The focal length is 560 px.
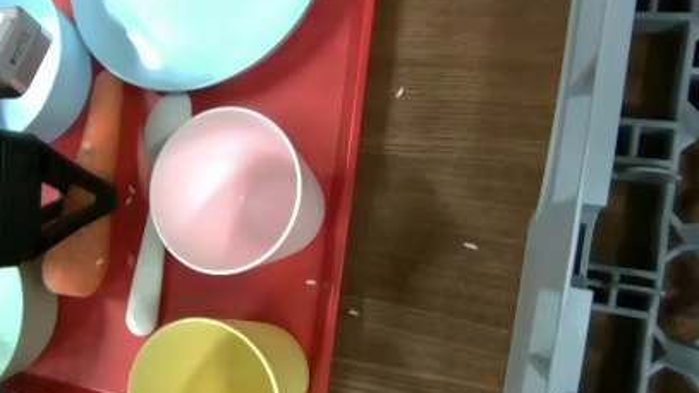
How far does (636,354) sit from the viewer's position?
0.273 m

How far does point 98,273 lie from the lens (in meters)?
0.323

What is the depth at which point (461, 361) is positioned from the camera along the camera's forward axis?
0.980 feet

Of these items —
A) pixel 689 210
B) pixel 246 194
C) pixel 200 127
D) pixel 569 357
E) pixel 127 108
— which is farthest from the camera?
pixel 127 108

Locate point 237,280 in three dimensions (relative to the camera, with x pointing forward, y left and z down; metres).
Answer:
(0.328, 0.068, 0.051)

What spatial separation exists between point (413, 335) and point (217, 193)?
132mm

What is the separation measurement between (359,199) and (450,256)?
0.059m

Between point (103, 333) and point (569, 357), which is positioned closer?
point (569, 357)

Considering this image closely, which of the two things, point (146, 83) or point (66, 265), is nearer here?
point (66, 265)

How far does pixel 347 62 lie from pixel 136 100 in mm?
143

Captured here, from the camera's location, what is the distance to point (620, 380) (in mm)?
279

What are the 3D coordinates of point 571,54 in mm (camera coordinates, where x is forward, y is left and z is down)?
(260, -96, -63)

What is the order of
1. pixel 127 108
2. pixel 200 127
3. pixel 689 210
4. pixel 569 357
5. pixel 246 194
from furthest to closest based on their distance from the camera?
1. pixel 127 108
2. pixel 246 194
3. pixel 689 210
4. pixel 200 127
5. pixel 569 357

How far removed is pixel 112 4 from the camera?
0.370 meters

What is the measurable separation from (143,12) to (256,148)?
153 mm

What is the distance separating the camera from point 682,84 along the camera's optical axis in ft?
0.909

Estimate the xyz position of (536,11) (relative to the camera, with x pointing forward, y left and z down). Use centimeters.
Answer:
(31.4, -9.9, -9.9)

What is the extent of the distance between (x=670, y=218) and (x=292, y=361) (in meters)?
0.188

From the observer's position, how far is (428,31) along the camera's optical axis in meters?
0.325

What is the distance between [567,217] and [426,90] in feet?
0.435

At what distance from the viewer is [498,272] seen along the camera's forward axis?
0.986 feet

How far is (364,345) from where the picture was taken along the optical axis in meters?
0.310
